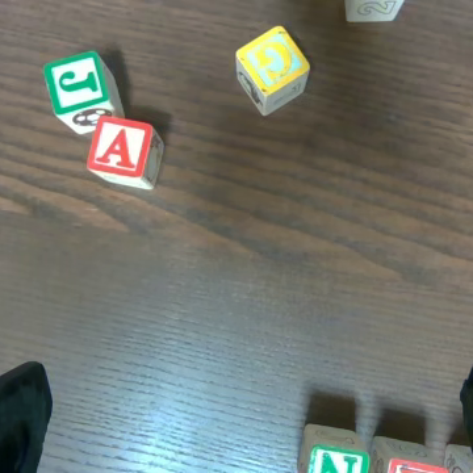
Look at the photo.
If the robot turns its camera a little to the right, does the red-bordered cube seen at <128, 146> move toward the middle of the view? no
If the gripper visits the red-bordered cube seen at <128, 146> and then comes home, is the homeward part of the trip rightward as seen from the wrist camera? yes
